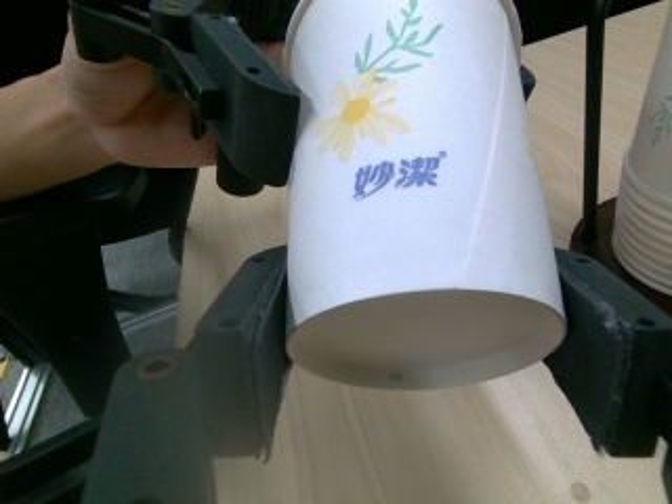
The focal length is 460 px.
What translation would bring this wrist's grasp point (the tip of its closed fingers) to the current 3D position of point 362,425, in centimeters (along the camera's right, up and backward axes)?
(-0.8, -6.6, -8.0)

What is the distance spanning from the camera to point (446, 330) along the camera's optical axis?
71 millimetres

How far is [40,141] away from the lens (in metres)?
0.272

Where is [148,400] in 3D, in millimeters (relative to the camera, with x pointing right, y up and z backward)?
(-22, -18, -57)

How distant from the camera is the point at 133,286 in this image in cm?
143.0

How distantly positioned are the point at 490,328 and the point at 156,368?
4.9cm

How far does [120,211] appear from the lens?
0.343 meters

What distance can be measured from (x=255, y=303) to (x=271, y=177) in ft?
0.129

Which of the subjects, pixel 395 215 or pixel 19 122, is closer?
pixel 395 215

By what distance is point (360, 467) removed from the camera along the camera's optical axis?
7.02 inches

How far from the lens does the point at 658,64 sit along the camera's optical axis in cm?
15.2

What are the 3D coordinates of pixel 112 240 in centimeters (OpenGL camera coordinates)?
(-64.3, 3.3, -138.0)

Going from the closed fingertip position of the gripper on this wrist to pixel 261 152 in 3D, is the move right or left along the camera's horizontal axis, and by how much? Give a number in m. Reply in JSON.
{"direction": "left", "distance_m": 0.035}

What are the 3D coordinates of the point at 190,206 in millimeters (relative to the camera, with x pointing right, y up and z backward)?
(-121, 38, -393)

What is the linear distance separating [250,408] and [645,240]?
0.181 m

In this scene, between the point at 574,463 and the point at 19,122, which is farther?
the point at 19,122

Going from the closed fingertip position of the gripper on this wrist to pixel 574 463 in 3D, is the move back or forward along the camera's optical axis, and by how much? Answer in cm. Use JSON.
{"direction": "forward", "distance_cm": 4.4}

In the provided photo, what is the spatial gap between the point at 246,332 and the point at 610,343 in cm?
5.4

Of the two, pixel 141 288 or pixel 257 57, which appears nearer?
pixel 257 57

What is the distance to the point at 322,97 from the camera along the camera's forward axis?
0.079 m

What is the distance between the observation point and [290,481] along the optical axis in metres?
0.182

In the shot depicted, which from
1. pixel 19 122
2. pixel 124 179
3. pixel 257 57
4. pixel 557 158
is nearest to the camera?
pixel 257 57

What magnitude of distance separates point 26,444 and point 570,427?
132.8 centimetres

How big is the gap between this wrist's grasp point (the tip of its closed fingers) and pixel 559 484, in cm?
10.3

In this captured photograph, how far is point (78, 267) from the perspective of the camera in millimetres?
383

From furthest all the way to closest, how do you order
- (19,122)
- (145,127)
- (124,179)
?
(124,179), (19,122), (145,127)

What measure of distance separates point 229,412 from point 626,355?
59mm
